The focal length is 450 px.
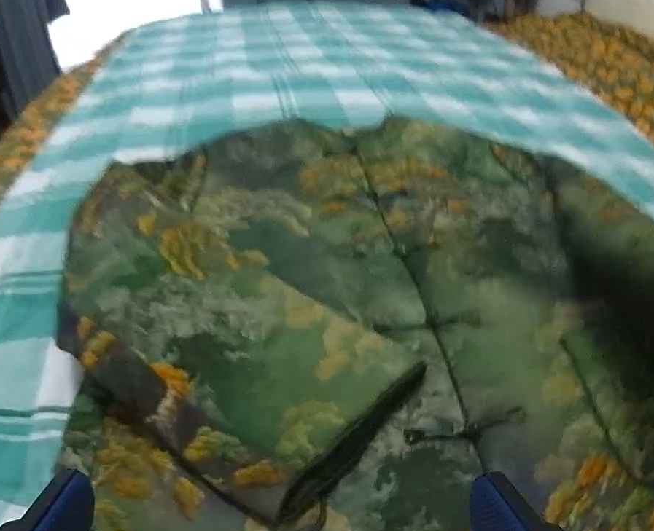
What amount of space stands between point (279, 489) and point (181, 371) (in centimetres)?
9.3

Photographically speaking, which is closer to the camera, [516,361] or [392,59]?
[516,361]

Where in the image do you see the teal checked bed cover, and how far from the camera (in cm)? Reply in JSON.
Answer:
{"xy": [283, 60], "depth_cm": 95.0}

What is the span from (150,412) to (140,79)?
2.858 feet

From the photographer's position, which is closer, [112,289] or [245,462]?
[245,462]

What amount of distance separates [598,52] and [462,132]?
1020 millimetres

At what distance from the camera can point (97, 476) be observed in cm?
21.7

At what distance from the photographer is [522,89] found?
0.940m

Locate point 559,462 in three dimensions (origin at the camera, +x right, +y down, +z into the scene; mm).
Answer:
(151, 115, 237)

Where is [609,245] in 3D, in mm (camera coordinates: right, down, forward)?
(271, -31, 373)

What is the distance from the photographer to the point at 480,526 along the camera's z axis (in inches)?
3.82

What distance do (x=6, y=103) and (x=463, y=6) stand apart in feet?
8.419

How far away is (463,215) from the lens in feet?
1.471

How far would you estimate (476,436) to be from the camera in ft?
0.824

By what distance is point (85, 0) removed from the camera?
8.139 feet

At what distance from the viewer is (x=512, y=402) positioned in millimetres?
275

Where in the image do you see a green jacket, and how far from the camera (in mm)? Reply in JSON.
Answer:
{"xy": [320, 330], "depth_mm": 298}

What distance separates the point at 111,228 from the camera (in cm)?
34.3

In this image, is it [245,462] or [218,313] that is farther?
[218,313]
